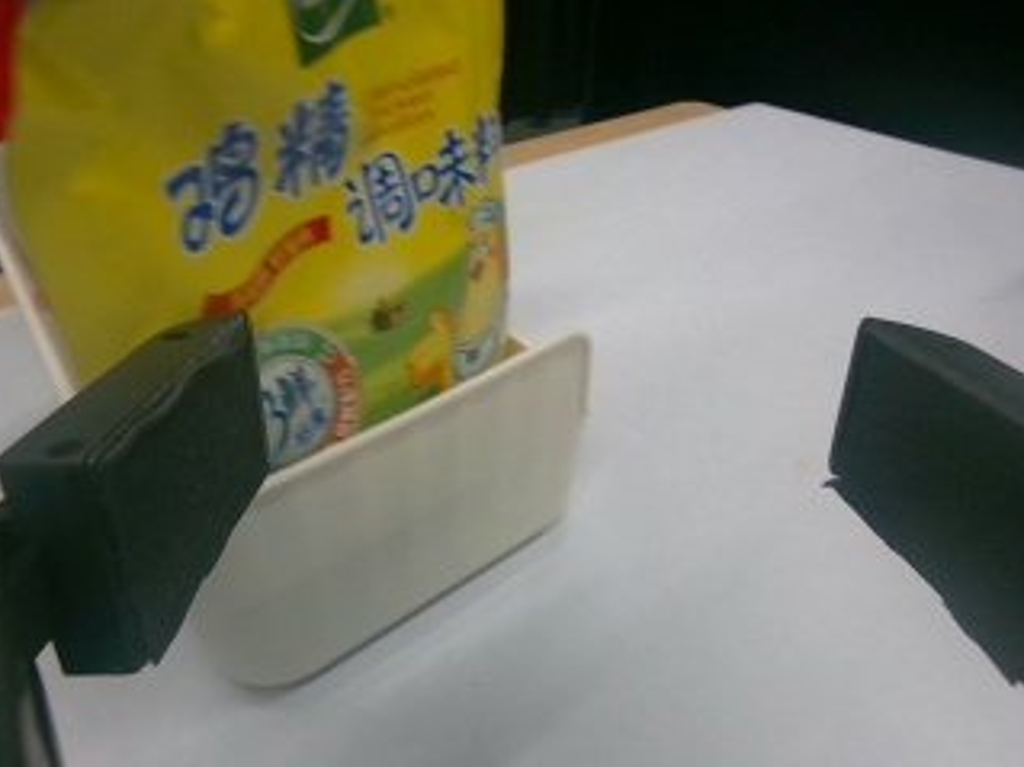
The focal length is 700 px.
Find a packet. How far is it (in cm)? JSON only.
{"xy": [255, 136], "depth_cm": 14.5}
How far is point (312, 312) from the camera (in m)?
0.17
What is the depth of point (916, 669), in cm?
20.7
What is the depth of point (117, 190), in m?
0.13
